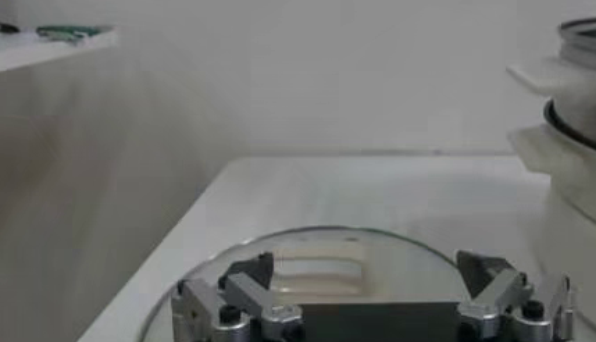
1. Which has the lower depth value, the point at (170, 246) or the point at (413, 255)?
the point at (413, 255)
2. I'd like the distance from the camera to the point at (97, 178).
32.6 in
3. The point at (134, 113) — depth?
30.3 in
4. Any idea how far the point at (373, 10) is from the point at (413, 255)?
14.5 in
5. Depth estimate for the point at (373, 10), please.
25.1 in
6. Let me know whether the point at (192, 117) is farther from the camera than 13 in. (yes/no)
yes
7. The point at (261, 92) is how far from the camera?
28.2 in
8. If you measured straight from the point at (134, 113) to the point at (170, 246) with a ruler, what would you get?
13.2 in
